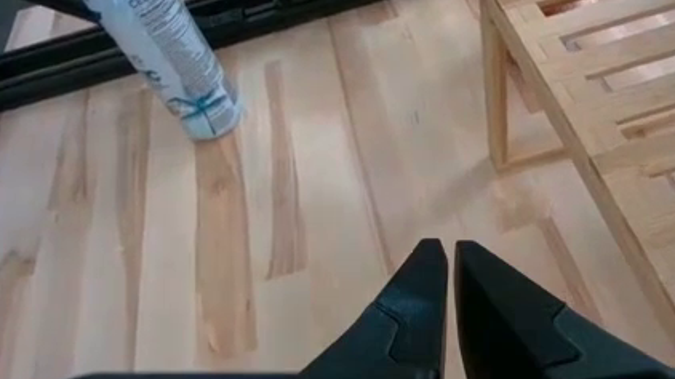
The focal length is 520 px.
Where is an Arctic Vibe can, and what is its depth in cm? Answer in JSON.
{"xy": [136, 3], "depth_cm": 34.8}
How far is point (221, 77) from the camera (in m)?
0.441
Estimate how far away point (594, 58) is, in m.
0.223
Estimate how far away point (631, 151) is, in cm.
19.4
